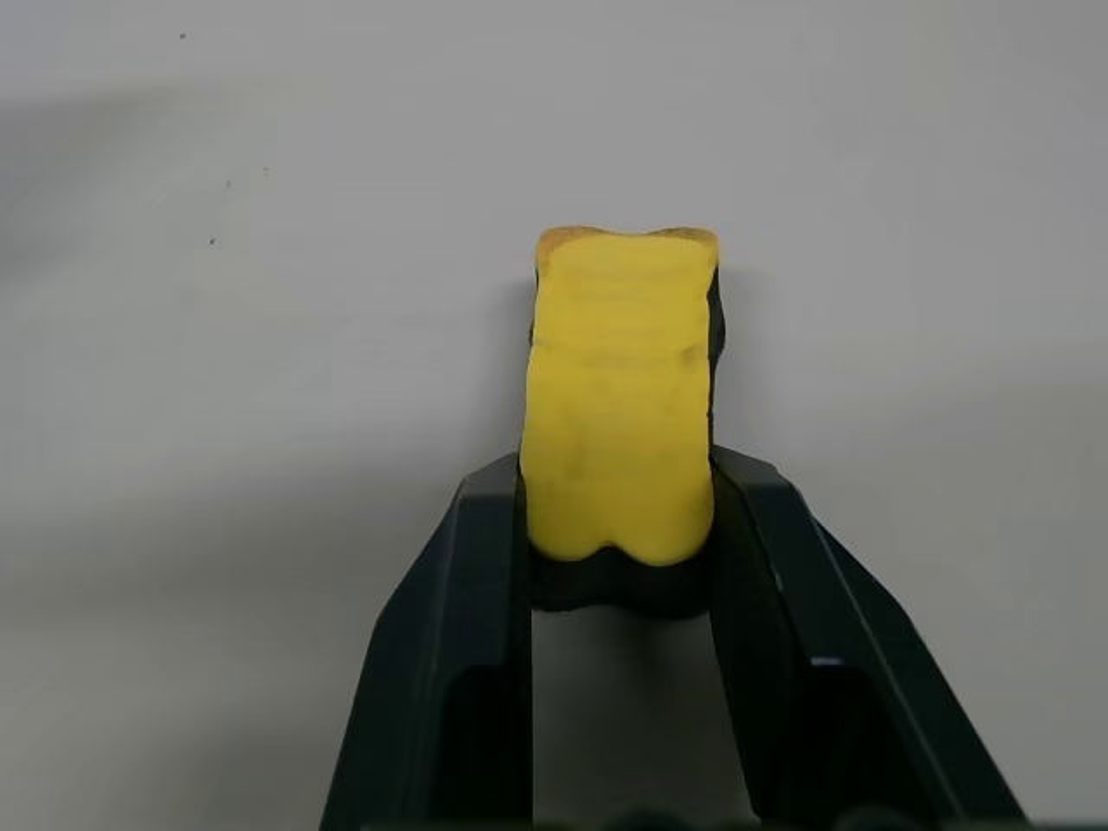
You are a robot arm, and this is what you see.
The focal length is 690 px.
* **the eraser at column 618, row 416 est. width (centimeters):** 2.5
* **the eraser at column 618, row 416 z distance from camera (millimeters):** 90
